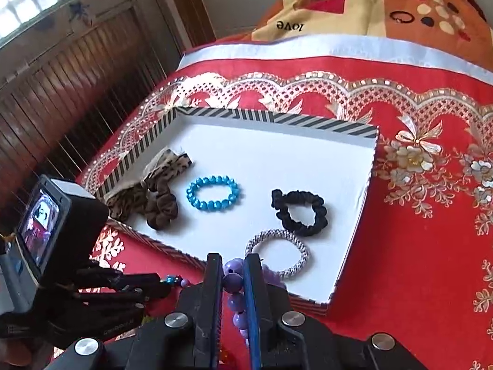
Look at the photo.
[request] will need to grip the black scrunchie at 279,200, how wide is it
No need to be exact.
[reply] About 52 millimetres, judging by the image.
